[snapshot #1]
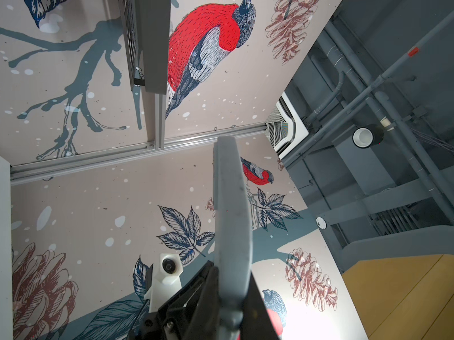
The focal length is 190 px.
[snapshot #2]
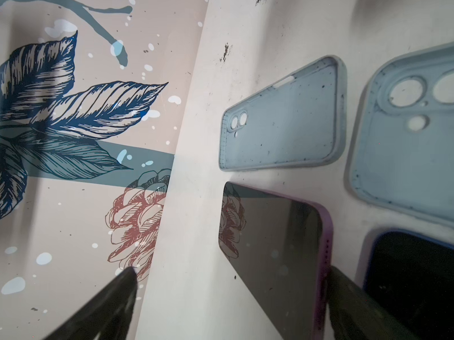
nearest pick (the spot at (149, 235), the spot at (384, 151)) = spot at (384, 151)
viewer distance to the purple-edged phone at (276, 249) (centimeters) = 15.0
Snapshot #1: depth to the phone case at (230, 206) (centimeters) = 7.6
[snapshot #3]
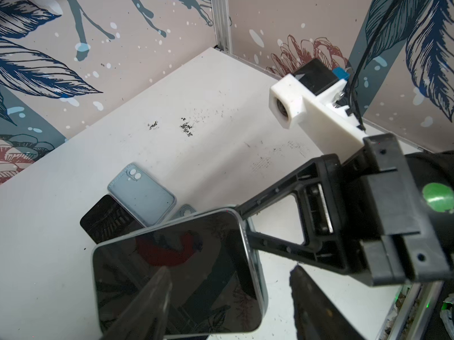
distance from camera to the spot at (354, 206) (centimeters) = 10.5
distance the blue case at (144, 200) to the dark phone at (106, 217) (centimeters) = 7.5
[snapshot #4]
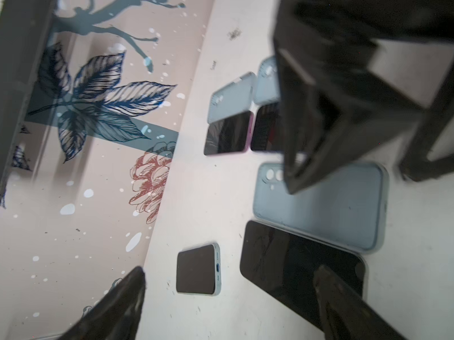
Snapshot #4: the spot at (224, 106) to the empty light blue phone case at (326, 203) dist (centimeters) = 29.8
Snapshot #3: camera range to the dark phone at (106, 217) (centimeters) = 37.6
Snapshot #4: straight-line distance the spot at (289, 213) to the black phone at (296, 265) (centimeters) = 5.5
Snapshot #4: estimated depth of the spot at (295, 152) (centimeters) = 10.4
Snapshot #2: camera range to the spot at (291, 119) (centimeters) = 16.5
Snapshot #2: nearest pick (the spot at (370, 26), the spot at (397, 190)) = spot at (397, 190)
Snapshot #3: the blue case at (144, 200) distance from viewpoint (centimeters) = 39.3
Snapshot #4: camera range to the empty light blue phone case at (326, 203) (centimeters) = 20.0
